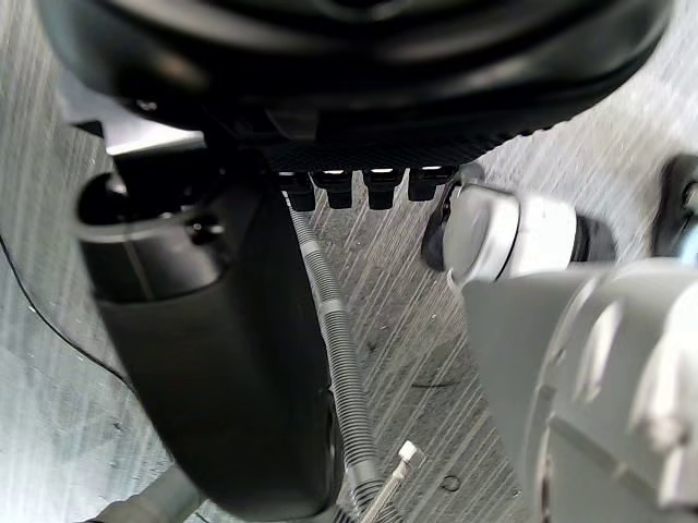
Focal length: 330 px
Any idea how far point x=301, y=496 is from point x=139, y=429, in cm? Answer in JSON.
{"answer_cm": 100.8}

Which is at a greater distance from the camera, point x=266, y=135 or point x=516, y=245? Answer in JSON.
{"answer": "point x=516, y=245"}

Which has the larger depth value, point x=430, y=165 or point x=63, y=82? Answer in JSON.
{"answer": "point x=430, y=165"}

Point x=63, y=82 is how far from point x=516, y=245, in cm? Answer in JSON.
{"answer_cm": 27.4}

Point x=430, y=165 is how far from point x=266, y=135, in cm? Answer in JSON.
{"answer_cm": 4.4}

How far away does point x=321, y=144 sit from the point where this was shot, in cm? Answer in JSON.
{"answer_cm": 6.7}

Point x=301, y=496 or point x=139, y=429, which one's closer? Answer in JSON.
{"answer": "point x=301, y=496"}

